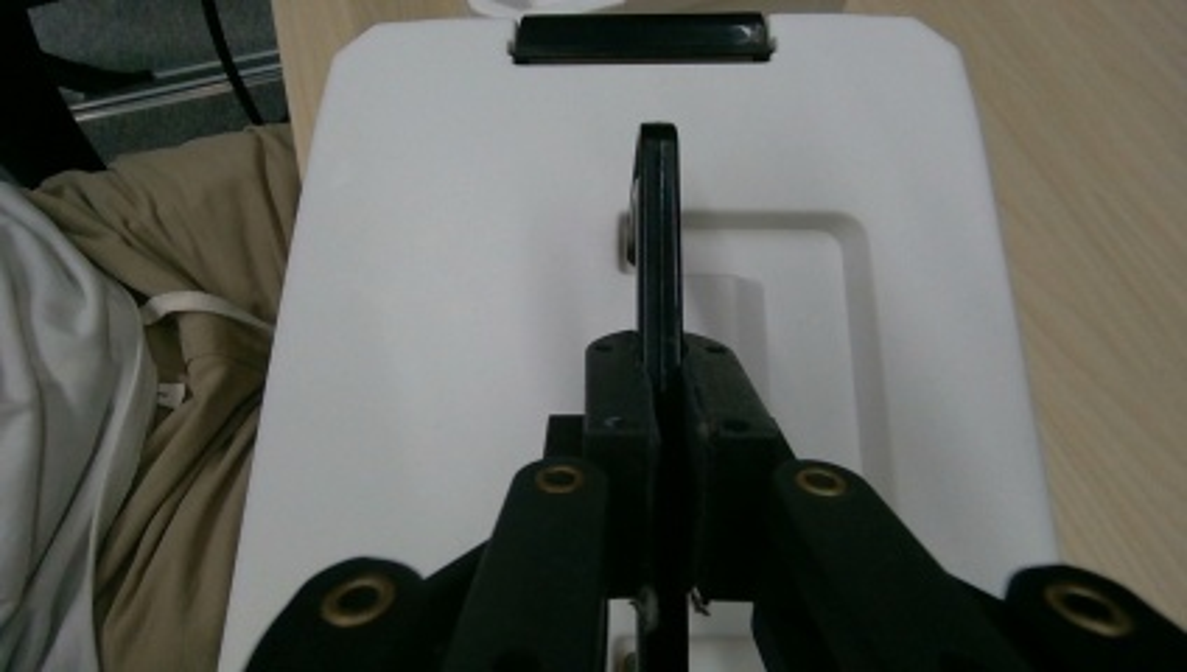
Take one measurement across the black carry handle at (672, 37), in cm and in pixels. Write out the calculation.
Physical size ≈ 6.4 cm
Endpoints: (516, 40), (768, 36)
Apparent size = √((768 - 516)² + (40 - 36)²) = 252 px
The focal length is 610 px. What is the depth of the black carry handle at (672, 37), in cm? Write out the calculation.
Depth = focal length × physical size / apparent size = 610 × 6.4 / 252 = 15.5 cm
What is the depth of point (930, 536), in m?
0.121
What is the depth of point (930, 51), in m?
0.168
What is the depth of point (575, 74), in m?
0.170
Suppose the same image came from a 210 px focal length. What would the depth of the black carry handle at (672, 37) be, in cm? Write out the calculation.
Depth = focal length × physical size / apparent size = 210 × 6.4 / 252 = 5.3 cm
